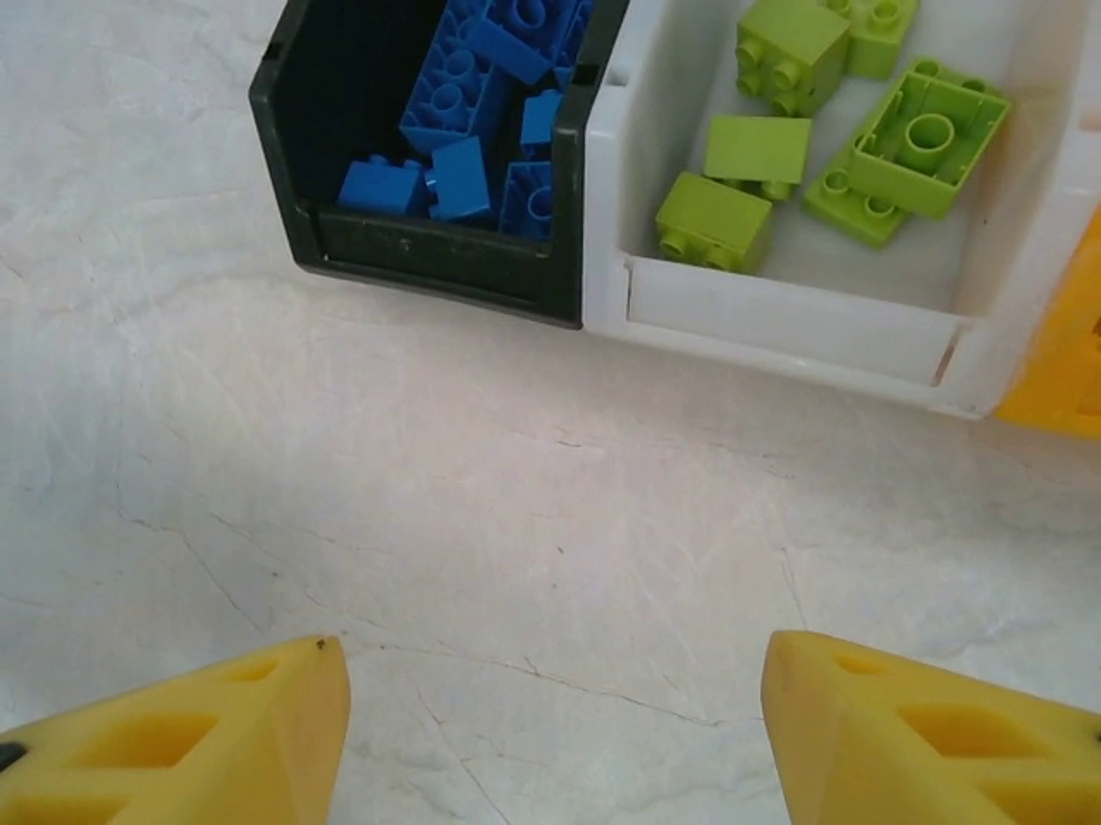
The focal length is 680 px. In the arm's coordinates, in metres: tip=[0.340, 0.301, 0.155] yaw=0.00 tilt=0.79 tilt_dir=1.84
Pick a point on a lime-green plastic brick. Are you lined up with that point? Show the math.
Lime-green plastic brick: pixel (793, 42)
Where the gripper would land if lowered vertically: (661, 640)
Gap right in the picture ≈ 0.059 m
Gap up in the picture ≈ 0.188 m
Picture right, in the arm's axes = (cos(yaw), sin(yaw)) = (cos(0.00), sin(0.00)) = (1.000, 0.000)
Picture up, in the arm's axes = (-sin(yaw), cos(yaw)) = (0.000, 1.000)
Move = gap right · picture right + gap up · picture up = 0.059 · (1.000, 0.000) + 0.188 · (0.000, 1.000) = (0.059, 0.188) m
Goal = tip + move = (0.340, 0.301) + (0.059, 0.188) = (0.399, 0.489) m
Length of the move = √(0.059² + 0.188²) = 0.197 m
Lined up (within 0.02 m)? 0.197 ≥ 0.02, so no
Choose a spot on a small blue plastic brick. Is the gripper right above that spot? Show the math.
Small blue plastic brick: pixel (375, 188)
Where the gripper would land if lowered vertically: (661, 640)
Gap right in the picture ≈ -0.093 m
Gap up in the picture ≈ 0.164 m
Picture right, in the arm's axes = (cos(yaw), sin(yaw)) = (cos(0.00), sin(0.00)) = (1.000, 0.000)
Picture up, in the arm's axes = (-sin(yaw), cos(yaw)) = (0.000, 1.000)
Move = gap right · picture right + gap up · picture up = -0.093 · (1.000, 0.000) + 0.164 · (0.000, 1.000) = (-0.093, 0.164) m
Goal = tip + move = (0.340, 0.301) + (-0.093, 0.164) = (0.247, 0.465) m
Length of the move = √((-0.093)² + 0.164²) = 0.189 m
Lined up (within 0.02 m)? 0.189 ≥ 0.02, so no
